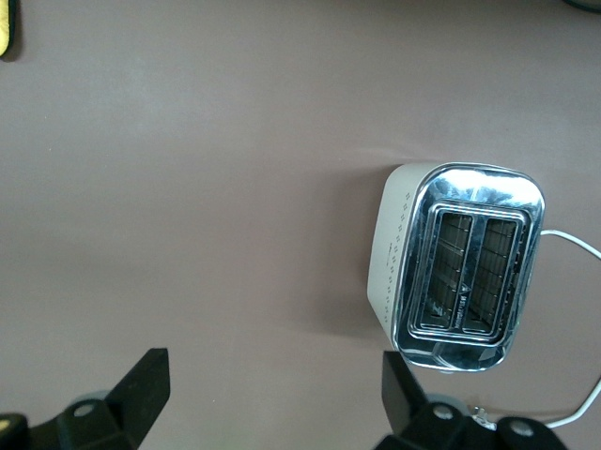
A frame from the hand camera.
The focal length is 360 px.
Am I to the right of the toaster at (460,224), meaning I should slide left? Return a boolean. false
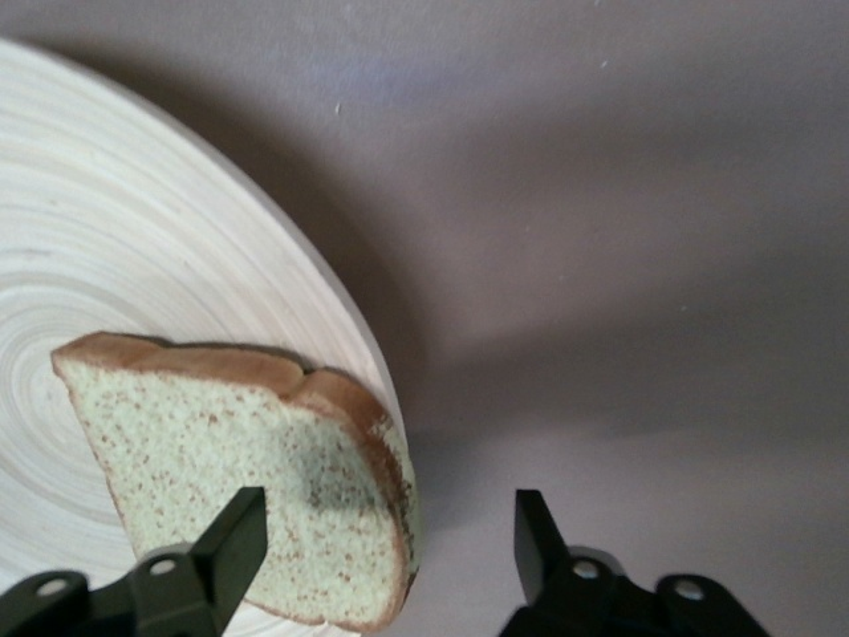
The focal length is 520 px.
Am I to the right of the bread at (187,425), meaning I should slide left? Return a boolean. true
